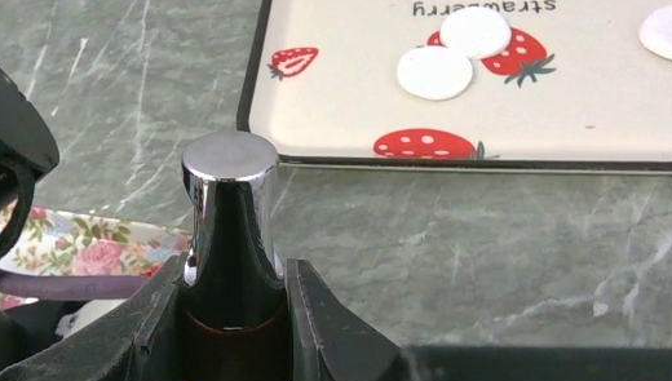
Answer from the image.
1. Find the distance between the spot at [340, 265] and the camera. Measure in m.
0.357 metres.
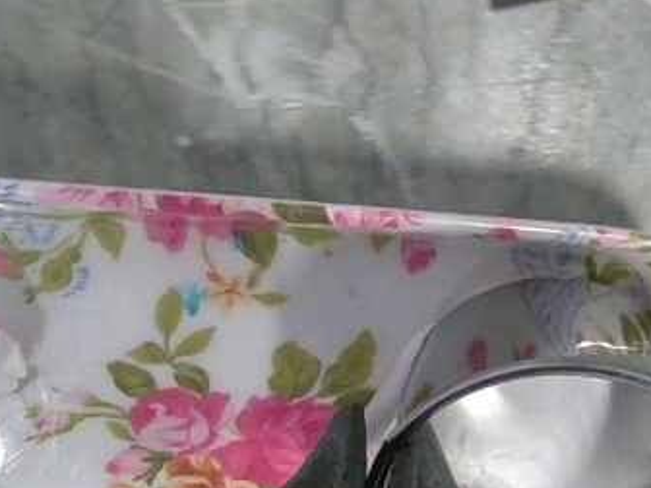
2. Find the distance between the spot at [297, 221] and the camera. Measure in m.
0.140 metres.
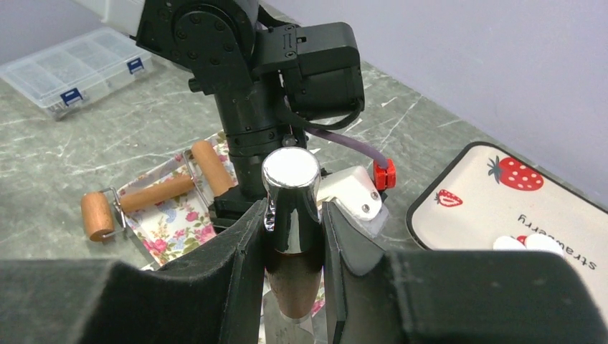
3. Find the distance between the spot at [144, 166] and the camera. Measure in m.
0.463 metres.
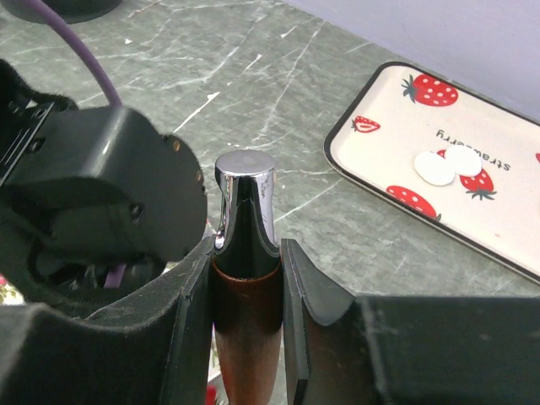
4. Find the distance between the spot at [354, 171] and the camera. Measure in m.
0.471 metres.
